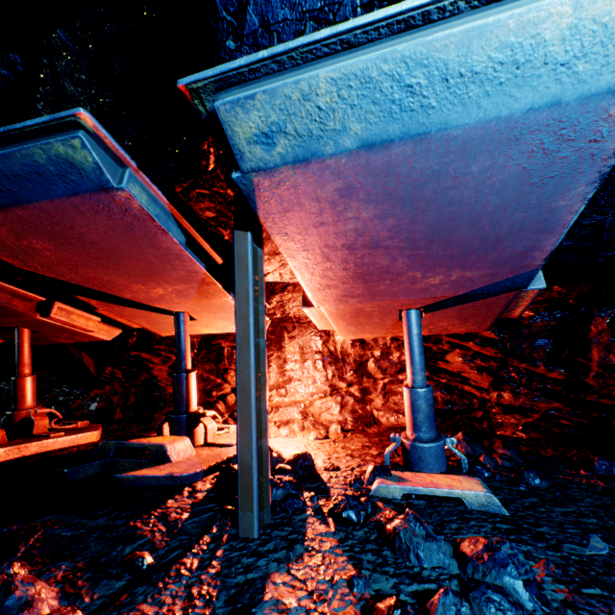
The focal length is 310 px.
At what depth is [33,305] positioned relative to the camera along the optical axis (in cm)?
388

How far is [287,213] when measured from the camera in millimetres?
1718

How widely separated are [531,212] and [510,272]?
2.06 ft

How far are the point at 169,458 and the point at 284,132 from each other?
278 cm

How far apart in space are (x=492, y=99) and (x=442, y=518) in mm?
2181

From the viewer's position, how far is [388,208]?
164cm

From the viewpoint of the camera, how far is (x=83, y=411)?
6.62 m

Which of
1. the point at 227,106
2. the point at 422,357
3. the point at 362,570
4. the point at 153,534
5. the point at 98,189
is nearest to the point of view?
the point at 227,106

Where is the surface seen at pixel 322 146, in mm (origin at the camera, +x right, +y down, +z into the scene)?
(65, -703, 1344)

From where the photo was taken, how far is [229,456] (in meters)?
2.92

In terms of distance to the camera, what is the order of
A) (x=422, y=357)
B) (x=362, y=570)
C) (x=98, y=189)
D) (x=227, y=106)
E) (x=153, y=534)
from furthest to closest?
(x=422, y=357) > (x=98, y=189) > (x=153, y=534) > (x=362, y=570) > (x=227, y=106)

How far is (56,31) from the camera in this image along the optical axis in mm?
2090

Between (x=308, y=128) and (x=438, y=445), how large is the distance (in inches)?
104

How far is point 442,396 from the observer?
4801 mm

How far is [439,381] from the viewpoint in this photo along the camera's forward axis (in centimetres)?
489

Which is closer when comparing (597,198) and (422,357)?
(597,198)

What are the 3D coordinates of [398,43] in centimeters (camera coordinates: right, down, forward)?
(32, -93, 108)

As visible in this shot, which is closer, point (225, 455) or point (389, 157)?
point (389, 157)

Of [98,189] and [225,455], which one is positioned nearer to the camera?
[98,189]

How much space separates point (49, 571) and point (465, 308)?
3226mm

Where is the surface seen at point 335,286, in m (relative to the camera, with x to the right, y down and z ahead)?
(0.23, -0.16, 2.45)

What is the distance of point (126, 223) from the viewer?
2172 mm

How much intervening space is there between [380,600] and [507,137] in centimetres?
196
